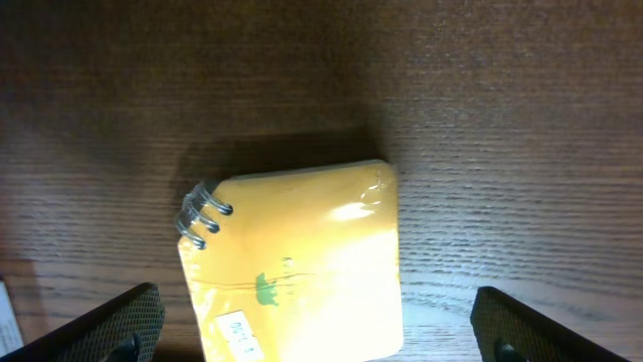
side-to-side offset of the yellow notepad located at (300, 262) from fingertips
(in cm) Format: JSON Use signs: + is right.
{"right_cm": -0.6}
How far is the yellow notepad located at (300, 262) beyond where the jaws currently end, along the gripper axis (cm)? Format: JSON
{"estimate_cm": 1.8}
